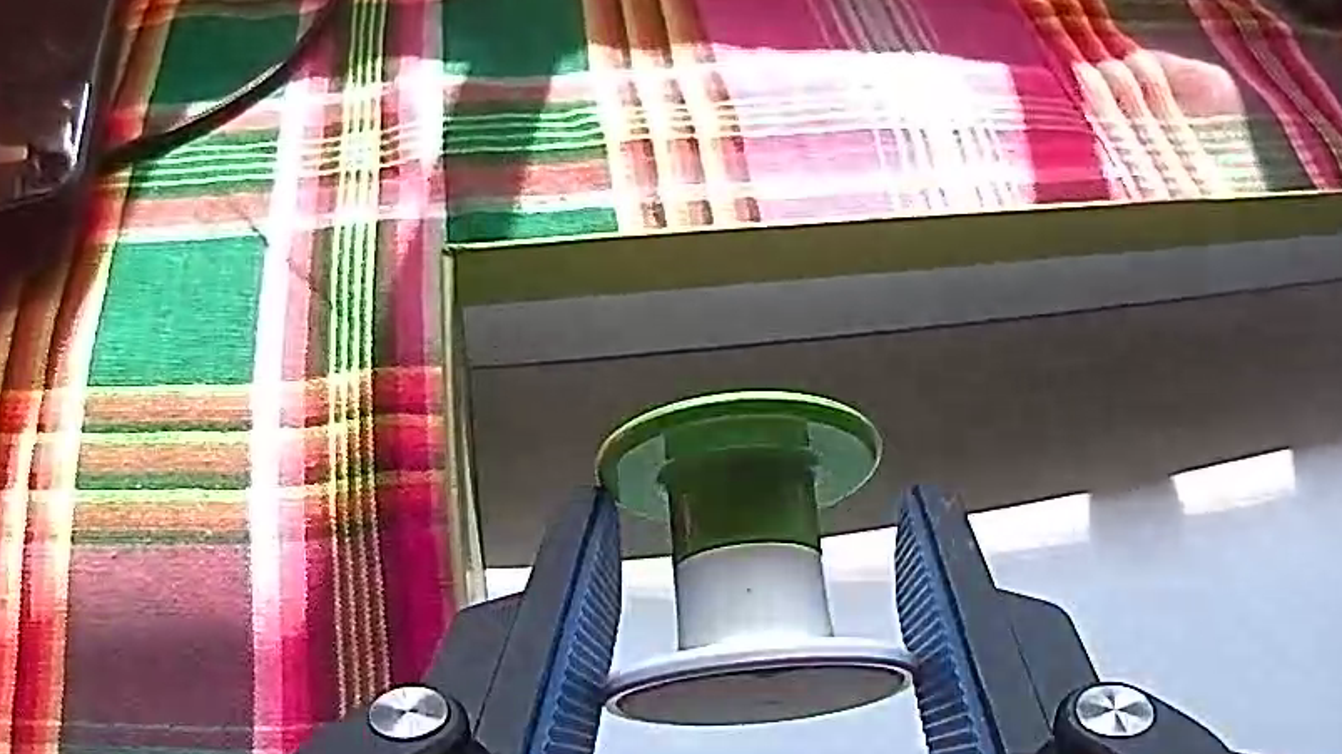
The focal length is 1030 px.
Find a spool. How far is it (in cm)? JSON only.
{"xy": [739, 472], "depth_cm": 11.4}
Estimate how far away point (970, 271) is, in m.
0.20
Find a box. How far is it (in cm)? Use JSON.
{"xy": [1194, 433], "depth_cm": 20.1}
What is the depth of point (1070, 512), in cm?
18.6
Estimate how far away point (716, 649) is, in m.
0.10
